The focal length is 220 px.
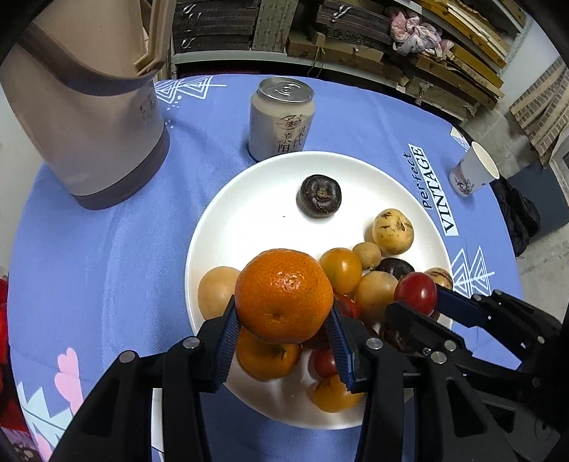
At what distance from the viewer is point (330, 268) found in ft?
0.560

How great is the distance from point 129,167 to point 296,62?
3.521ft

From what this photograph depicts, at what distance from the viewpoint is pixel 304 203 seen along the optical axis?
8.37 inches

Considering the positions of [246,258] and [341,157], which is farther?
[341,157]

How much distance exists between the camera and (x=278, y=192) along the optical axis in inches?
8.74

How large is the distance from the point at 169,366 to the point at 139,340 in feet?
0.460

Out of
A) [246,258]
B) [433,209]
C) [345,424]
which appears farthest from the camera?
[433,209]

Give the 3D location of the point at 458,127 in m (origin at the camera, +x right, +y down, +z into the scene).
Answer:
(1.215, -0.747, 1.094)

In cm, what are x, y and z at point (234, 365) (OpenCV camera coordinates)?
(-3.7, 9.9, 14.1)

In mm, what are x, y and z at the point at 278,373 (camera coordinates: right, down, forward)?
(-4, 96, 130)

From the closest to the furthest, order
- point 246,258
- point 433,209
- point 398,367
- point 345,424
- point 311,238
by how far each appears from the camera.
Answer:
point 398,367
point 345,424
point 246,258
point 311,238
point 433,209

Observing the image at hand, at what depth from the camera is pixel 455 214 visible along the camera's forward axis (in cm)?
28.1

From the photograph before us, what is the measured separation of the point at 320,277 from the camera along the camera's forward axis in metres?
0.099

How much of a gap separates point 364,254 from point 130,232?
0.232 meters

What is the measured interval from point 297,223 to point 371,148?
0.180 m

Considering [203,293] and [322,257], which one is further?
[322,257]

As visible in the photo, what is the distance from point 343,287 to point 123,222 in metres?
0.229

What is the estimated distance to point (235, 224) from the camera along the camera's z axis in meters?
0.198

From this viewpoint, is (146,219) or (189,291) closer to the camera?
(189,291)

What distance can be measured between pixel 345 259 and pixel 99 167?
0.245m

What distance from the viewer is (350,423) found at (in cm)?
12.0

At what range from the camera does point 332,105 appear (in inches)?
12.87

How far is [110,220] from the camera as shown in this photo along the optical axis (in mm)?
196
